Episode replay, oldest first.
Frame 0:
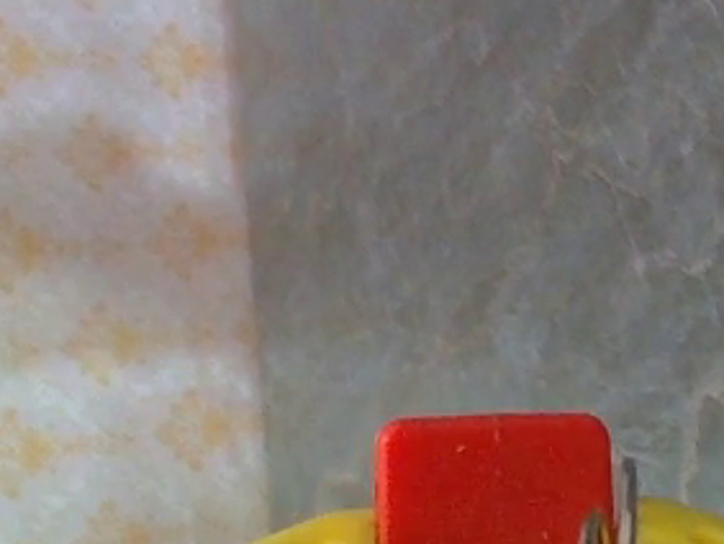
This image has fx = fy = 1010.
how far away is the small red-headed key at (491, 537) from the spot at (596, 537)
0.9 cm
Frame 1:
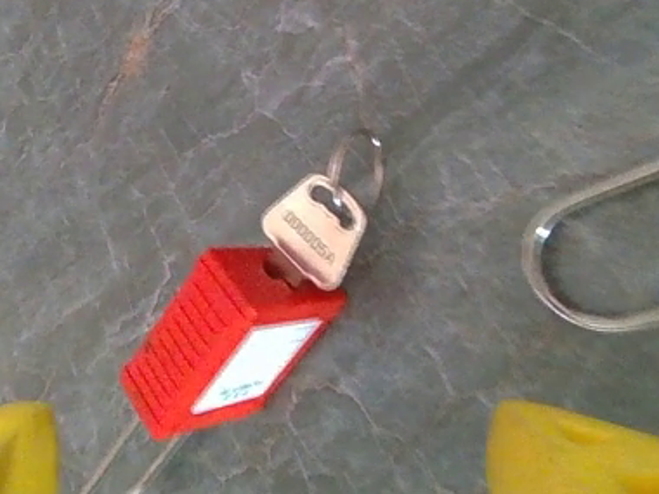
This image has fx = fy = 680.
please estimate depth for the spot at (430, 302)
16.4 cm
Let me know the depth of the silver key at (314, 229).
15.9 cm
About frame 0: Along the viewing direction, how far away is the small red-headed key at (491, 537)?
8.2 cm
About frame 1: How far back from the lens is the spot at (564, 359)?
14.9 cm
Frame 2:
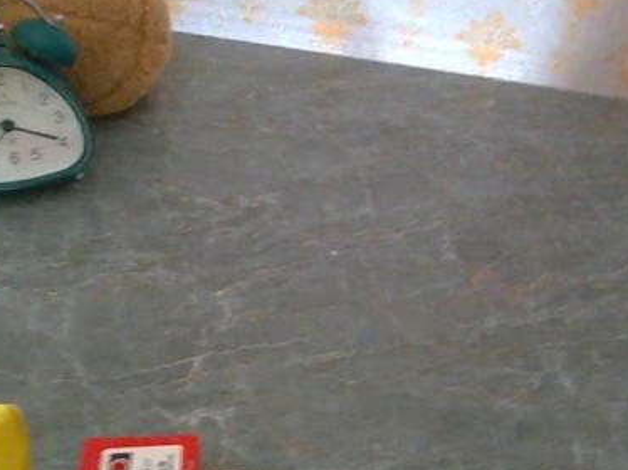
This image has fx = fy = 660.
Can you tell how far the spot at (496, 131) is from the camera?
52.5 cm
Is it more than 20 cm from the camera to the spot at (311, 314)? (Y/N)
Y
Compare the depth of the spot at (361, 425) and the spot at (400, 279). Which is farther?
the spot at (400, 279)
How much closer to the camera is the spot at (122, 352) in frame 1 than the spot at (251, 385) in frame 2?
10.1 cm
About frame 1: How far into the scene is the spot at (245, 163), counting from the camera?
19.4 cm
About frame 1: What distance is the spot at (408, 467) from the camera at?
16.9 cm
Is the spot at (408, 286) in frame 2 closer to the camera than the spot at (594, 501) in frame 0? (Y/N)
N
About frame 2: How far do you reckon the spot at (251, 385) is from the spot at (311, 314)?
5.5 cm
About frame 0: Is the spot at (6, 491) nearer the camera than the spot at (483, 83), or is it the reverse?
the spot at (483, 83)
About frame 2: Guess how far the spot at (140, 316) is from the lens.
34.5 cm
